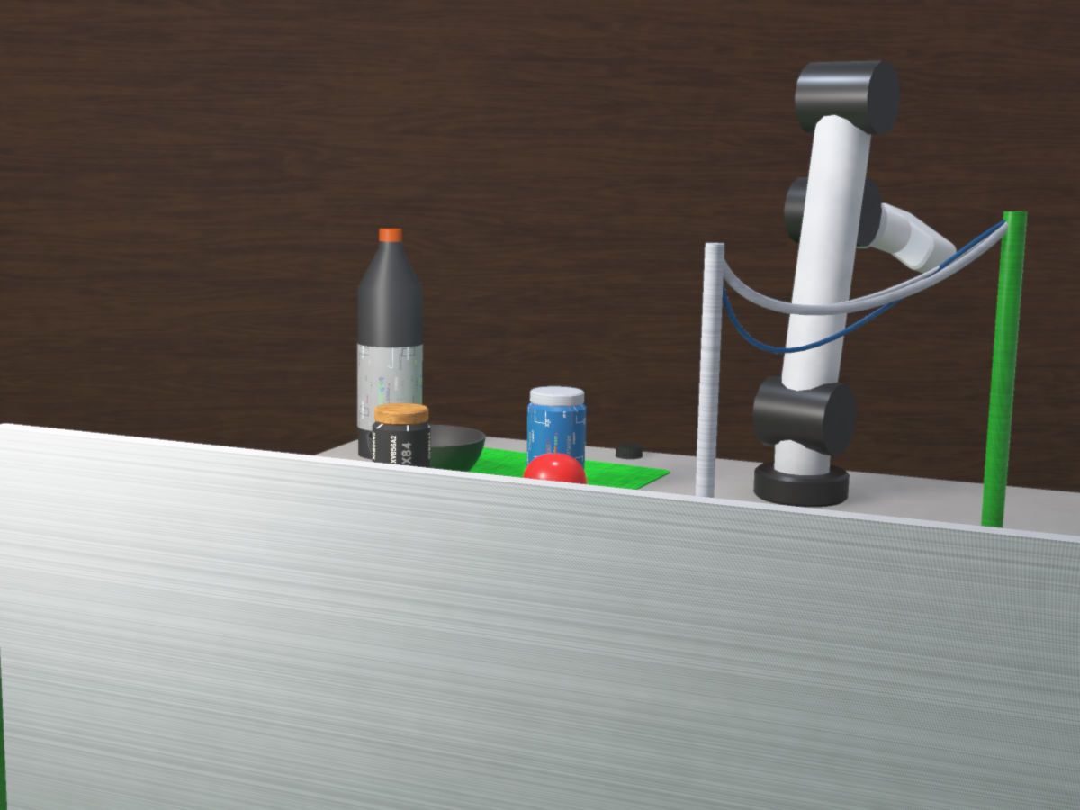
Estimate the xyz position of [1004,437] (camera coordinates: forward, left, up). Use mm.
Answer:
(1504, -481, -34)

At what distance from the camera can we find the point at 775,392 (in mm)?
1783

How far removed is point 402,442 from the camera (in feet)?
5.078

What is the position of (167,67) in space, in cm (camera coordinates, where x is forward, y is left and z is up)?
(412.0, 105.5, 95.6)

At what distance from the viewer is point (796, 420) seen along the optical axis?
1756 millimetres

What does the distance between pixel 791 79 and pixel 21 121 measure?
225.2 cm

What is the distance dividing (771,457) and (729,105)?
3.620 ft

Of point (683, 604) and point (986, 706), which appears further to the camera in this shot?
point (683, 604)

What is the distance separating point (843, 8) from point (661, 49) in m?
0.576

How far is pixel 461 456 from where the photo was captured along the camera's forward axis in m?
1.785

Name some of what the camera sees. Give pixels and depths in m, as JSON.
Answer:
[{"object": "cap", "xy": [629, 451], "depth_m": 2.017}]

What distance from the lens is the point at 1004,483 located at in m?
1.515

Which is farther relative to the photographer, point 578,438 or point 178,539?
point 578,438

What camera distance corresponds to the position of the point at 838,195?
1.755 meters

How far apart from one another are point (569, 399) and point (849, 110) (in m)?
0.482

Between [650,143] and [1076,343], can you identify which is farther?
[1076,343]

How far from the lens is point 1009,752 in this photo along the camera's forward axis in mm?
1112

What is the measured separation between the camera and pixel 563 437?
174.9cm
